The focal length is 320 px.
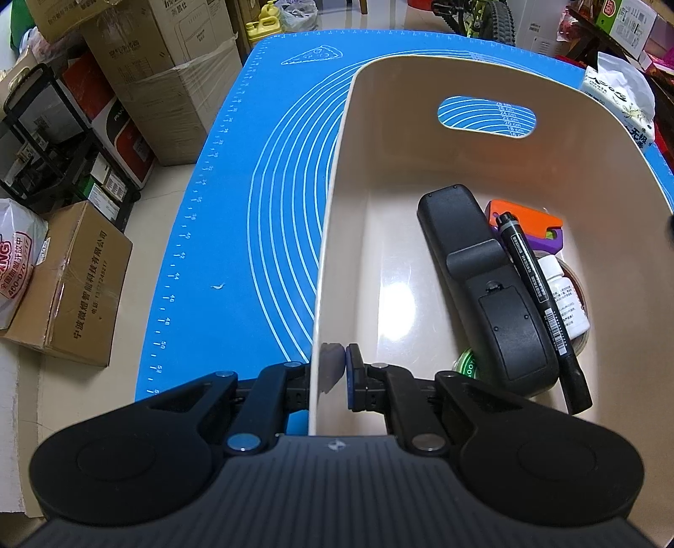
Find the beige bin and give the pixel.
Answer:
(332, 235)

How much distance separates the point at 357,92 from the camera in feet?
0.500

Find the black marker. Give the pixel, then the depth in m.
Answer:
[543,312], 0.168 m

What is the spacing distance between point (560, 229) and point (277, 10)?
1.598 metres

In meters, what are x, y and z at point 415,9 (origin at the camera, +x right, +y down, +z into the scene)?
(0.519, -1.781, 1.503)

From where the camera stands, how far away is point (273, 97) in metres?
0.332

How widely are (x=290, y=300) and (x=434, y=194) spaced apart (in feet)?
0.445

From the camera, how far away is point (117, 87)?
607 millimetres

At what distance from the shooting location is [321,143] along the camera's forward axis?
0.291 m

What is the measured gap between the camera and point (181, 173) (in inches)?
36.32

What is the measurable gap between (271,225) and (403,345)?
142 millimetres

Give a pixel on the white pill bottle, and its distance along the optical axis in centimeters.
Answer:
(566, 304), 16.9 centimeters

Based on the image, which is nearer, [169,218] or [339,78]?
[339,78]

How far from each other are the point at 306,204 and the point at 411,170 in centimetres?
9.2

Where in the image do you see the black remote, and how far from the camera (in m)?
[484, 290], 0.182 m

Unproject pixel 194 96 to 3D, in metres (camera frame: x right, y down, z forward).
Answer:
(-0.396, -0.492, 0.700)

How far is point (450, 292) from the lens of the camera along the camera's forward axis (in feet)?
0.660

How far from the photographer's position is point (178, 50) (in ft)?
1.879

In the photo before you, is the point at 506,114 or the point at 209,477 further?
the point at 506,114

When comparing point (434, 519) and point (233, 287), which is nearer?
point (434, 519)

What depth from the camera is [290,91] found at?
0.334 m
